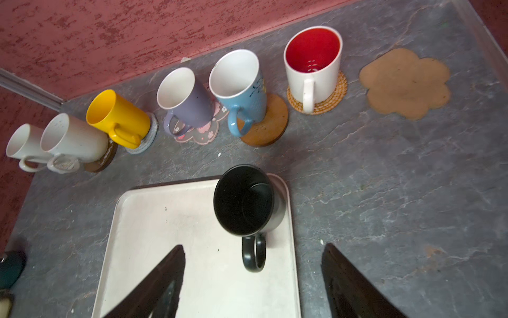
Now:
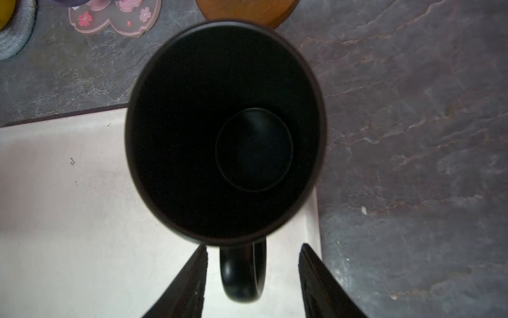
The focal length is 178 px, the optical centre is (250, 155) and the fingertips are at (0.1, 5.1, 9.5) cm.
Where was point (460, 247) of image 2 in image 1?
[376, 266]
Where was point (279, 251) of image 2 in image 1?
[275, 265]
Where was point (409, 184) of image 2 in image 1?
[345, 227]
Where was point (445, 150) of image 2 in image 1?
[363, 208]
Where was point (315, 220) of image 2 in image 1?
[292, 245]
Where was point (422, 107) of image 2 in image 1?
[349, 184]
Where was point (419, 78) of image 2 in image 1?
[346, 169]
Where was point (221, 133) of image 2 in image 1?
[244, 196]
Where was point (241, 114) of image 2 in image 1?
[254, 187]
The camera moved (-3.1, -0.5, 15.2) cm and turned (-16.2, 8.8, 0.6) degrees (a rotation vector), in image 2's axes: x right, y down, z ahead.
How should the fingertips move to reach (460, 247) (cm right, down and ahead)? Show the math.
Same point in image 1: (376, 266)
Lens distortion: small
Corrected for the turn = (376, 266) rotated by (16.2, -8.8, -0.6) degrees = (328, 198)
Disparity in x = 328 - 460 = -132 px
Pixels from centre = 328 - 250 = 78 px
Depth = (focal length * move right - pixels from centre * move ahead) / disparity = (178 * (-3.1) - 78 * 15.2) / (-132) = (-551.8 - 1185.6) / (-132) = -1737.4 / (-132) = 13.2 cm
Right of the camera: about 15.6 cm
Down from the camera: about 6.3 cm
Offset = (right, down, depth) - fingertips = (15.6, 6.3, 13.2) - (0.1, 5.1, 9.5) = (15.5, 1.2, 3.7) cm
Would the fingertips close on that exact spot? no
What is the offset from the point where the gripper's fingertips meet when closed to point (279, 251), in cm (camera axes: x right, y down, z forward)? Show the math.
Same point in image 1: (275, 265)
Lens distortion: small, but non-square pixels can throw off triangulation
Depth: about 15.4 cm
Right of the camera: about 2.5 cm
Down from the camera: about 7.7 cm
Offset = (right, down, depth) - fingertips = (2.5, 7.7, 15.4) - (0.1, 5.1, 9.5) = (2.4, 2.6, 5.9) cm
Would the fingertips close on that exact spot? no
